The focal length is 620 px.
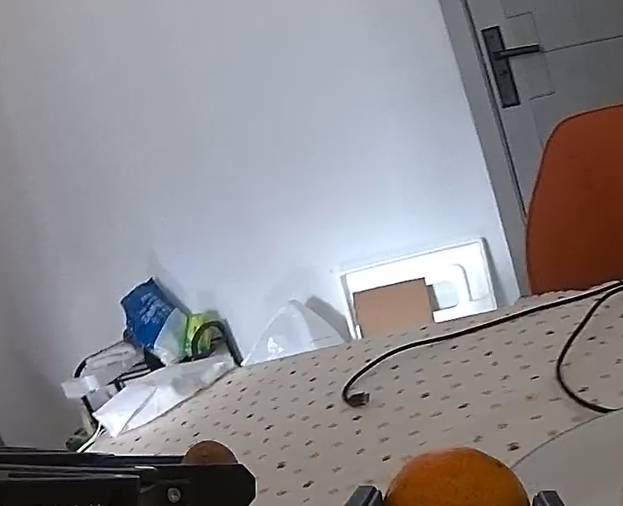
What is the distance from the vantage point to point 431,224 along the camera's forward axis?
1.860 meters

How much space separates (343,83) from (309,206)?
1.314ft

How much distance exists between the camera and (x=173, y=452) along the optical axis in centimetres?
55.1

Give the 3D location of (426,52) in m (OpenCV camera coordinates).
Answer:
(0.307, -0.590, 1.735)

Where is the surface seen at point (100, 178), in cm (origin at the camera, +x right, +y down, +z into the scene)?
(-79.9, -29.5, 224.9)

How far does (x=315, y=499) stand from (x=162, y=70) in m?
1.921

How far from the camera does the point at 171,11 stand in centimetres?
198.8

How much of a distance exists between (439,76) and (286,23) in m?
0.507

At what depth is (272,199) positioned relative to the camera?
202.5 cm

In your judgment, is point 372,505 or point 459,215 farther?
point 459,215

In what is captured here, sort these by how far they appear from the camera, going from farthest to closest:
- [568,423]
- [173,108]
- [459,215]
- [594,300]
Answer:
[173,108]
[459,215]
[594,300]
[568,423]

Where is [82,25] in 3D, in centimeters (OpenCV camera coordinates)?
(-88.7, -85.7, 212.1)

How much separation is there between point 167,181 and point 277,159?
0.430m

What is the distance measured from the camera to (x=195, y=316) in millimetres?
2165

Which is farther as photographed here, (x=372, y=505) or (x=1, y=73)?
(x=1, y=73)

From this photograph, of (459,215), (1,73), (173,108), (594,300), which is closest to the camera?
(594,300)

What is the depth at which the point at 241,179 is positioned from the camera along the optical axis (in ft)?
6.717

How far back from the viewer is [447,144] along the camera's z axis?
1.783m

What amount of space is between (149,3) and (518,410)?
2024mm

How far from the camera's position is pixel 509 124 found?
1.680 meters

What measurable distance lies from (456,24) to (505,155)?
0.408 m

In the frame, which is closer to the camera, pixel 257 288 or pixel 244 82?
pixel 244 82

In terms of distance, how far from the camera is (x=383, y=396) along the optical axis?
1.642 feet
